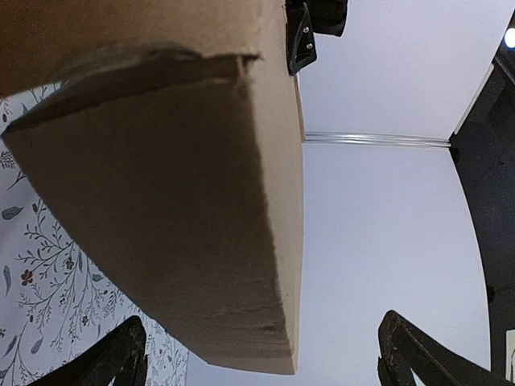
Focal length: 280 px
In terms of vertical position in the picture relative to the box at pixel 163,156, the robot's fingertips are further down.
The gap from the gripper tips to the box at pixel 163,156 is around 7.9 cm.
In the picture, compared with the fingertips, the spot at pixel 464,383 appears lower.
